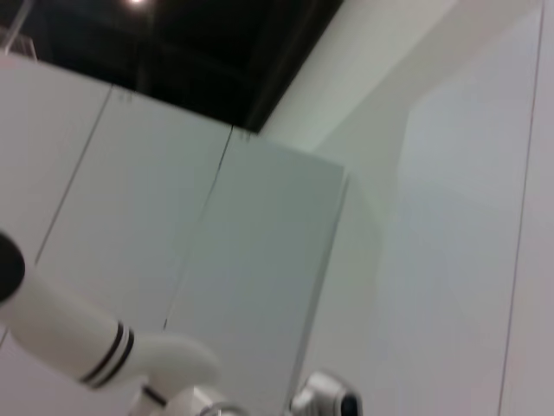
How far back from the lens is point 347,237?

116.3cm

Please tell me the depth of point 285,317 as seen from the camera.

118.9cm

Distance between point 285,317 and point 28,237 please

56.9cm

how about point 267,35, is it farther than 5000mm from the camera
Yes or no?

no

